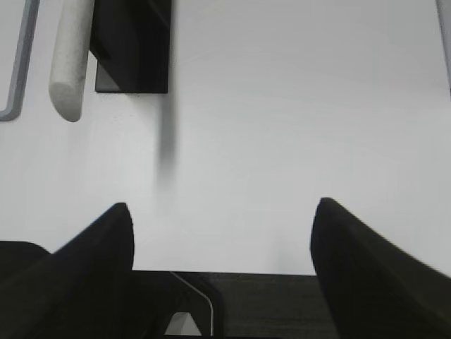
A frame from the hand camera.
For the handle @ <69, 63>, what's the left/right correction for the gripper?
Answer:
Left: 98 millimetres
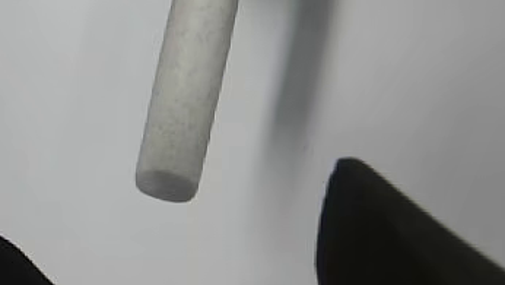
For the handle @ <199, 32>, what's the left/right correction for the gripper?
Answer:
Right: 16 millimetres
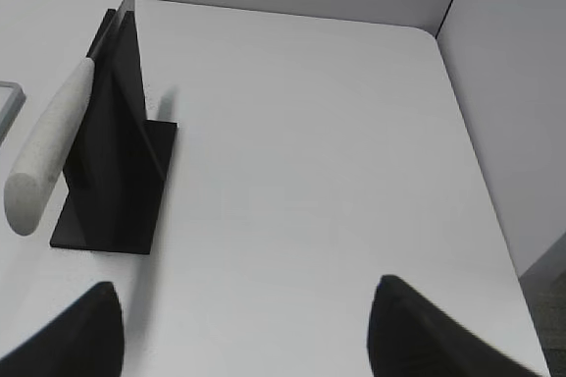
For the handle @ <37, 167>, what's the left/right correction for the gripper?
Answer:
Left: 103 millimetres
